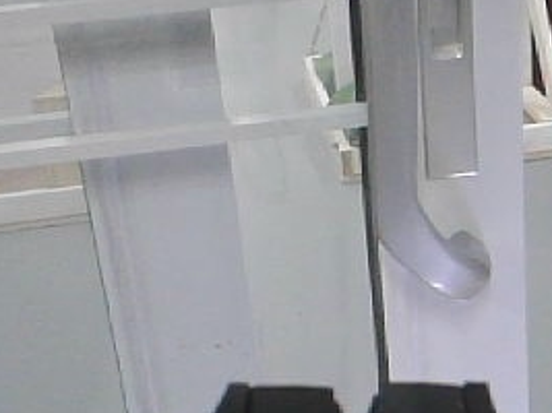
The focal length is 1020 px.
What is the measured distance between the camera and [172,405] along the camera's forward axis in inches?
22.25

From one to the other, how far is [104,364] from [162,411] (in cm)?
4.1

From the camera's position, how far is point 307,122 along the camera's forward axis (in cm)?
51.4

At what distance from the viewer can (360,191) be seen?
0.53 m

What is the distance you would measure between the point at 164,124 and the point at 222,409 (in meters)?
0.41

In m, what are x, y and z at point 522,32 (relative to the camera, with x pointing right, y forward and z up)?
(0.122, 0.499, 0.087)

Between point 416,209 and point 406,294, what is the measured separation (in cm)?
7.4

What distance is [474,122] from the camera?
515 millimetres

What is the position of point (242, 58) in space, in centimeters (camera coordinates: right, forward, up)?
(-1.6, 50.3, 7.2)

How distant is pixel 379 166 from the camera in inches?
19.29

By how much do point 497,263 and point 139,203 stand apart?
7.59 inches

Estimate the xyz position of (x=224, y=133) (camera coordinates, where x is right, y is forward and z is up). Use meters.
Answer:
(-0.025, 0.514, 0.037)

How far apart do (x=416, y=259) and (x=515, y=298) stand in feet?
0.28

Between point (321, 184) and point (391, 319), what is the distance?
8.8 centimetres

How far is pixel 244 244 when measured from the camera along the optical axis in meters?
0.54

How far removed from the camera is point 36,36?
0.50 meters

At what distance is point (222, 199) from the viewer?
0.53m

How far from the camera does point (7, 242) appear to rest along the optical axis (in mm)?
540
